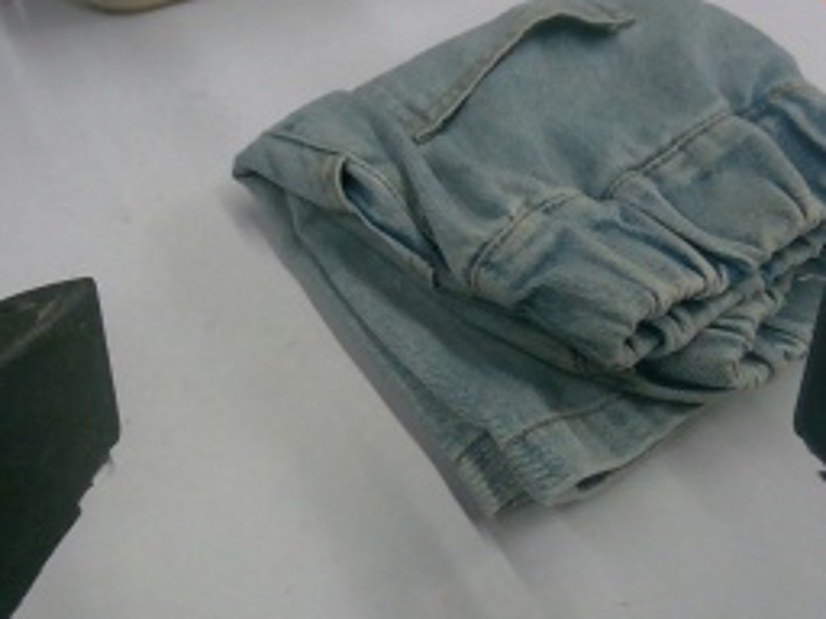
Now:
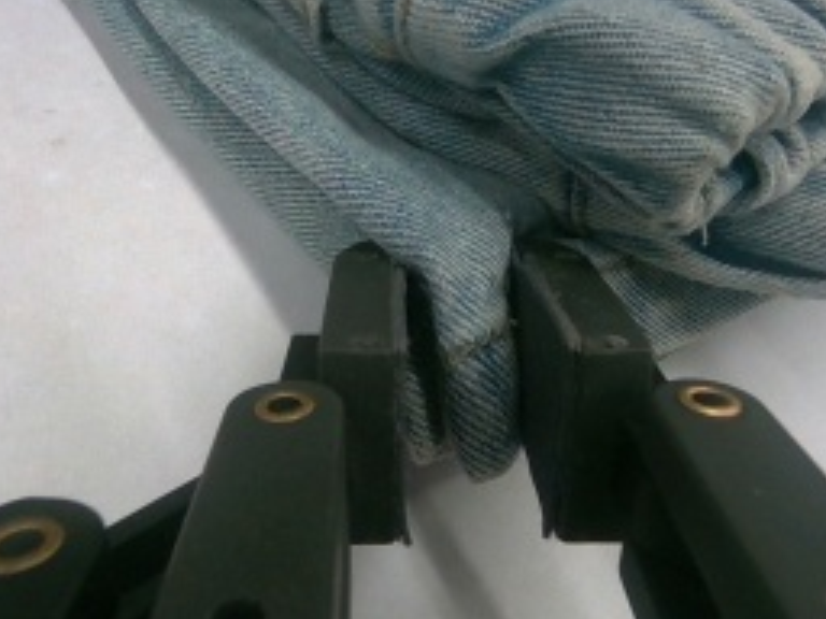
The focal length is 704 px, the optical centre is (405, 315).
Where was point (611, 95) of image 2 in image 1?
[572, 310]
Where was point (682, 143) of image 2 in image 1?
[607, 328]
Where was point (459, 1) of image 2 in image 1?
[501, 274]
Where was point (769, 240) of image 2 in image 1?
[685, 372]
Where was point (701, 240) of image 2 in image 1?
[646, 374]
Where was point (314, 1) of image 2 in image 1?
[430, 270]
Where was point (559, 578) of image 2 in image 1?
[585, 571]
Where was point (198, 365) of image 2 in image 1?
[375, 460]
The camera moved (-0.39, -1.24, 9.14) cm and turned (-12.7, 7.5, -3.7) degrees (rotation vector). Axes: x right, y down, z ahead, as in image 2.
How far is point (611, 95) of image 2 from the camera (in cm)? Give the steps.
In image 1: (572, 310)
Lens distortion: small
Without the rotation = (572, 310) rotated by (12.7, -7.5, 3.7) degrees = (485, 161)
Parallax in x = 485 − 611 = -126 px
Pixels from centre = 485 − 405 = 80 px
Depth = (focal length × move right − pixels from centre × move ahead) ÷ parallax = (704 × (-0.39) − 80 × 9.14) ÷ (-126) = (-274.56 − 731.2) ÷ (-126) = -1005.76 ÷ (-126) = 8.0 cm
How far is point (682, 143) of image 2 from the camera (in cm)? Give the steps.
In image 1: (607, 328)
Lens distortion: small
Without the rotation = (607, 328) rotated by (12.7, -7.5, 3.7) degrees = (517, 182)
Parallax in x = 517 − 682 = -165 px
Pixels from centre = 517 − 405 = 112 px
Depth = (focal length × move right − pixels from centre × move ahead) ÷ parallax = (704 × (-0.39) − 112 × 9.14) ÷ (-165) = (-274.56 − 1023.68) ÷ (-165) = -1298.24 ÷ (-165) = 7.9 cm
